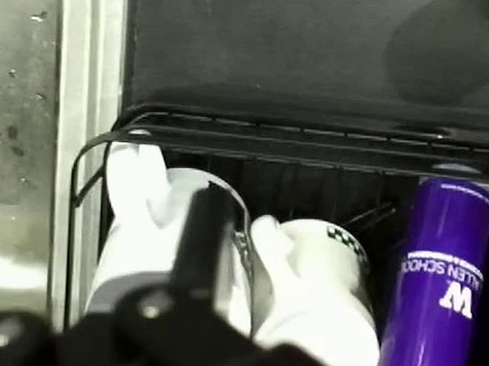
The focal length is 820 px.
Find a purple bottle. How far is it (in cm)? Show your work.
Location: (435, 283)
Edges: (394, 288), (478, 307)
Apparent size = √((478 − 394)² + (307 − 288)²) = 86 px
Actual size ≈ 4.6 cm
Depth = focal length × actual size / apparent size = 820 × 4.6 / 86 = 43.9 cm
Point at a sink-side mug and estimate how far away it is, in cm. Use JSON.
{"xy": [134, 253], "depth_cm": 41.1}
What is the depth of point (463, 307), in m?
0.433
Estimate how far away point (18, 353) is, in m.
0.101
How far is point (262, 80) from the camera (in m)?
0.533
